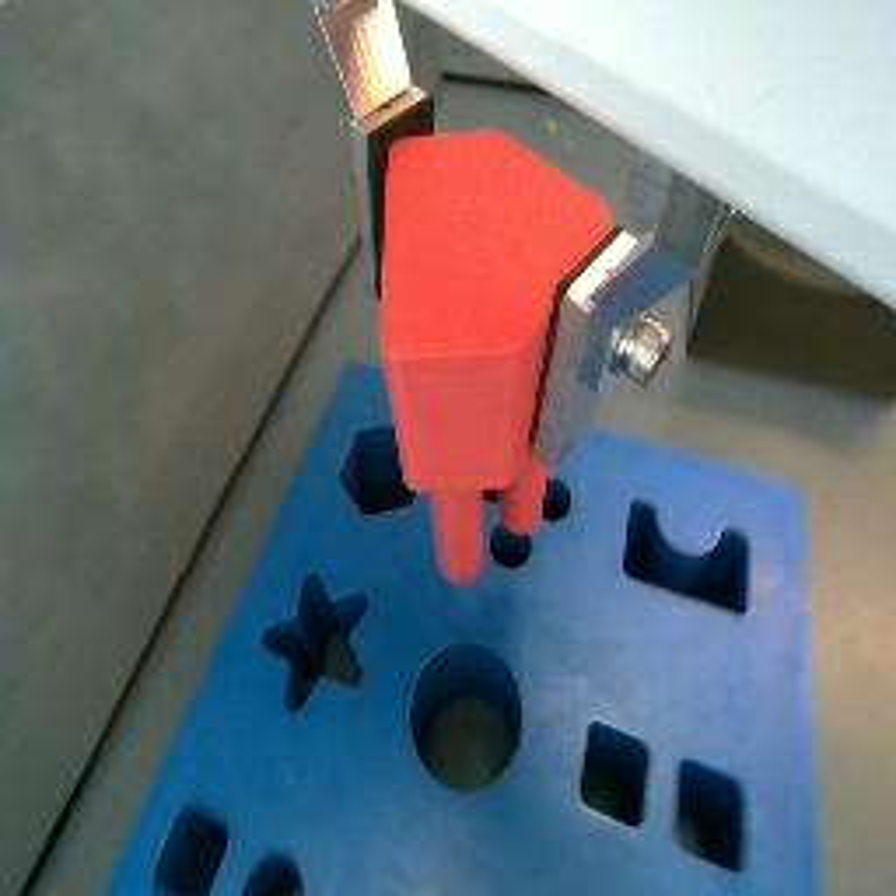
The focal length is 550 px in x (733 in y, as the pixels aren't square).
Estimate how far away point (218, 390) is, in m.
0.331
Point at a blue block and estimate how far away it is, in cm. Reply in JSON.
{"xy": [645, 663], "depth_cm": 21.3}
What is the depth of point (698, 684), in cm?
20.8
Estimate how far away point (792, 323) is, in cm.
31.4
